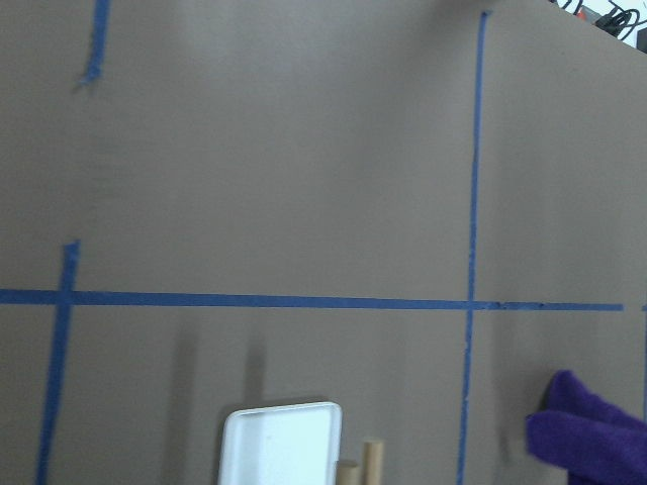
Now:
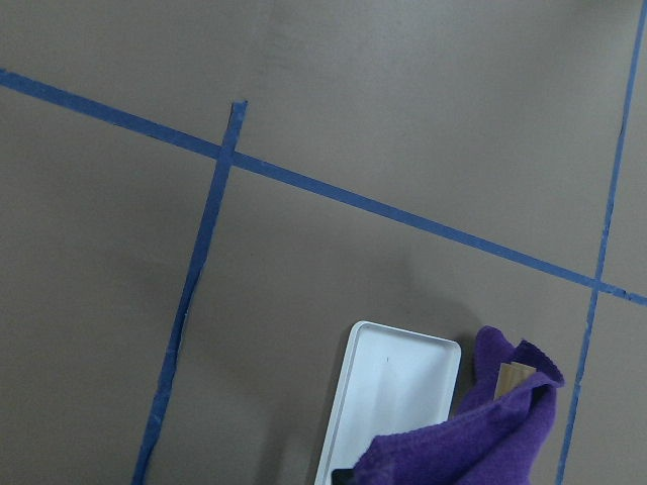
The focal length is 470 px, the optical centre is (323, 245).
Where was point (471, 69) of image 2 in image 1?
[310, 142]
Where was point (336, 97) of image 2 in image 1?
[172, 209]
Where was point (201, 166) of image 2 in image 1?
[38, 315]
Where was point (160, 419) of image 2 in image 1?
out of view
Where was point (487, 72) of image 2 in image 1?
[328, 140]
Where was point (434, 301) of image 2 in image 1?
[310, 369]
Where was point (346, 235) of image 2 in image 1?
[208, 336]
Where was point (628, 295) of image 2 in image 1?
[502, 305]
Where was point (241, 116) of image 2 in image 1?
[74, 256]
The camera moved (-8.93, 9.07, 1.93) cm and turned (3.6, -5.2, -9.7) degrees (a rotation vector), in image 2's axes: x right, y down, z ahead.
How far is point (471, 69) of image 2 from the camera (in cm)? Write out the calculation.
Match in image 1: (310, 142)
Lens distortion: small
Without the rotation = (310, 142) rotated by (-3.6, 5.2, 9.7) degrees = (367, 175)
Shift in y = 175 − 69 = 106 px
Pixels from centre = 175 − 245 = -70 px
Depth = (focal length × move down − pixels from centre × move ahead) / shift = (470 × 9.07 − (-70) × 1.93) / 106 = (4262.9 − (-135.1)) / 106 = 4398 / 106 = 41.5 cm
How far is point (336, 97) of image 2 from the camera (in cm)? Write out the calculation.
Match in image 1: (172, 209)
Lens distortion: small
Without the rotation = (172, 209) rotated by (-3.6, 5.2, 9.7) degrees = (224, 218)
Shift in y = 218 − 97 = 121 px
Pixels from centre = 218 − 245 = -27 px
Depth = (focal length × move down − pixels from centre × move ahead) / shift = (470 × 9.07 − (-27) × 1.93) / 121 = (4262.9 − (-52.11)) / 121 = 4315.01 / 121 = 35.7 cm
